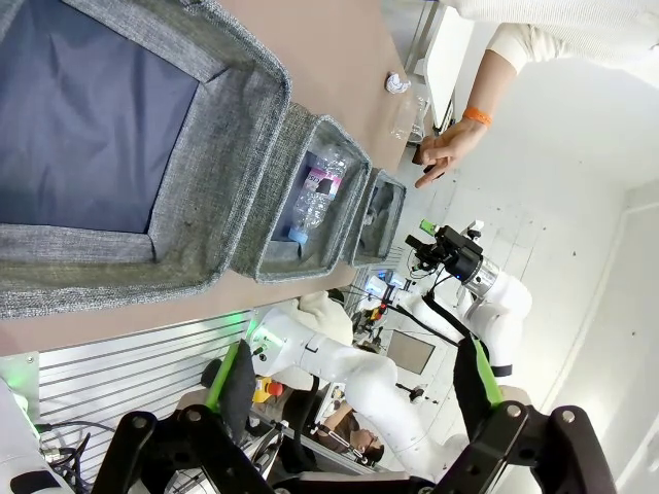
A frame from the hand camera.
camera range to pixel (394,341) = 286 centimeters.
distance from camera to pixel (133,369) = 59 centimeters.
distance from camera to pixel (271,445) = 116 centimeters.
